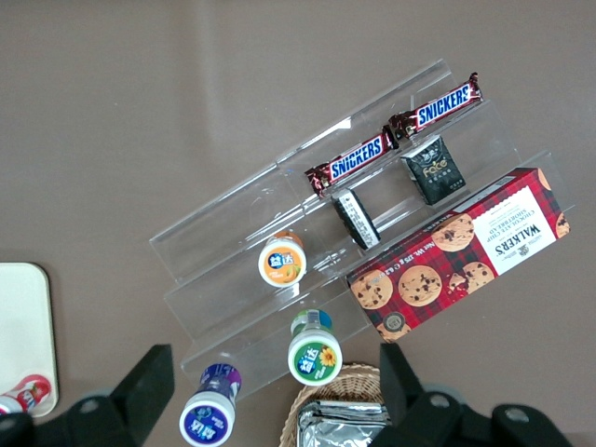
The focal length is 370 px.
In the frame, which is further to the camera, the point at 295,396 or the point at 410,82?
the point at 295,396

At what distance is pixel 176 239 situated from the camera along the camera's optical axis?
1.908ft

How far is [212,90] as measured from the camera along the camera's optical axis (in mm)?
561

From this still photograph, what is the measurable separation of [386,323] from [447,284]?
0.081 metres

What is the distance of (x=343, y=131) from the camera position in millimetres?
568

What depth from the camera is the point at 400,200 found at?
58.8 cm

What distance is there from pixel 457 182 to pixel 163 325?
0.495 metres

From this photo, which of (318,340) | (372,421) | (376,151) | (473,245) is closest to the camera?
(318,340)

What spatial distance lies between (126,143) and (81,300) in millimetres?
262

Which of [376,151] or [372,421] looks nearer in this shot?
[376,151]

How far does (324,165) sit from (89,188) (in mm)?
374

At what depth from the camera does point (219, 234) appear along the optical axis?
1.910ft

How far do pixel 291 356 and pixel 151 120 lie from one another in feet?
1.348

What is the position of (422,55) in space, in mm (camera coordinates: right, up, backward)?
(178, 249, -559)

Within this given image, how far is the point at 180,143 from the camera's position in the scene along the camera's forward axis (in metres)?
0.568

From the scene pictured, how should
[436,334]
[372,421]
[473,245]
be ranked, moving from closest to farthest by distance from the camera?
1. [473,245]
2. [372,421]
3. [436,334]

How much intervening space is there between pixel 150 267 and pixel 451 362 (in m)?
0.515

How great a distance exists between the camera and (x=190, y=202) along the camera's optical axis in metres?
0.577

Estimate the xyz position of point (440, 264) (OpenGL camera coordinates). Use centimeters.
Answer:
(15.0, -4.7, -40.4)

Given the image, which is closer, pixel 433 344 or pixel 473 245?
pixel 473 245

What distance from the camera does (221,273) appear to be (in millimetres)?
585

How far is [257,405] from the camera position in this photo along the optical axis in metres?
0.617

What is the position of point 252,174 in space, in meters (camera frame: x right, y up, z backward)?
(-0.079, 0.072, -0.574)
